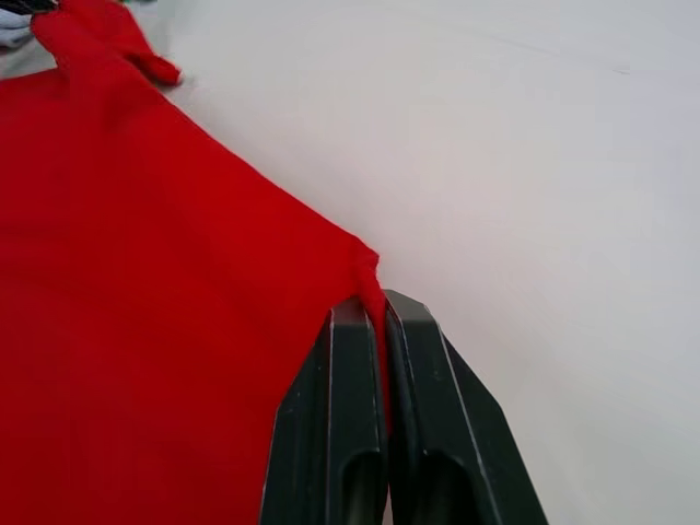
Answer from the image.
farther from camera: the spot at (56, 74) or the spot at (9, 296)?
Answer:
the spot at (56, 74)
How much distance lies between the spot at (116, 62) and the spot at (9, 296), point to point, in cm?
Answer:
approx. 14.8 cm
Distance of the spot at (7, 268) from the lens, in cm?
Answer:
approx. 17.6 cm
Can you tell how far the spot at (384, 346) is from the camera, in cm?
Answer:
approx. 7.5 cm
